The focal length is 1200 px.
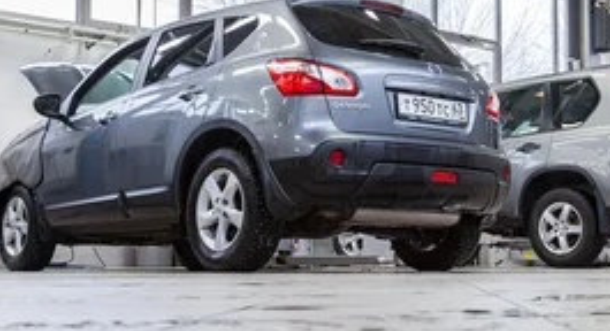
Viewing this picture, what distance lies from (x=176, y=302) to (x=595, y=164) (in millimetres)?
5461

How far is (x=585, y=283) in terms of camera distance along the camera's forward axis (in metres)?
4.09

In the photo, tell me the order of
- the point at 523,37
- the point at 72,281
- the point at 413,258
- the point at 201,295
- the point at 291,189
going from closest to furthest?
the point at 201,295 < the point at 72,281 < the point at 291,189 < the point at 413,258 < the point at 523,37

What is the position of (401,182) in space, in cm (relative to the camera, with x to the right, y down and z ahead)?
(43, 8, 539)

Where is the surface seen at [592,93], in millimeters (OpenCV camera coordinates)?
(1918, -484, 8007)

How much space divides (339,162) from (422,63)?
749 millimetres

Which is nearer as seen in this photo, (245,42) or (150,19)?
(245,42)

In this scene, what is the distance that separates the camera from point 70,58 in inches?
596

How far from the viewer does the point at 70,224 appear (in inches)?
266

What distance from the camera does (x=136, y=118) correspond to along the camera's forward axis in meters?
6.18

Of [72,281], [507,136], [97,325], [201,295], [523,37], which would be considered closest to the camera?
[97,325]

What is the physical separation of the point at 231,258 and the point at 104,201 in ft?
3.65

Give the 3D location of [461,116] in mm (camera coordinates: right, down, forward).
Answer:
(746, -236, 5728)

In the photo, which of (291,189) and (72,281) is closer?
(72,281)

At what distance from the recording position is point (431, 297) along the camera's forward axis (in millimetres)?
2994

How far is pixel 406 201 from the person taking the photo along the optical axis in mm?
5484

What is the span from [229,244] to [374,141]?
0.86 m

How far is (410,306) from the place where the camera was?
2.59 metres

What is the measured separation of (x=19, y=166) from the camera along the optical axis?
7.24m

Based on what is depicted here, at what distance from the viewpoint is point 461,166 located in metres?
5.64

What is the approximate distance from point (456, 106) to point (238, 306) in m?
3.28

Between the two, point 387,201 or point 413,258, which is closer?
point 387,201

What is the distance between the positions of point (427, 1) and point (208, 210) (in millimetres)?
14581
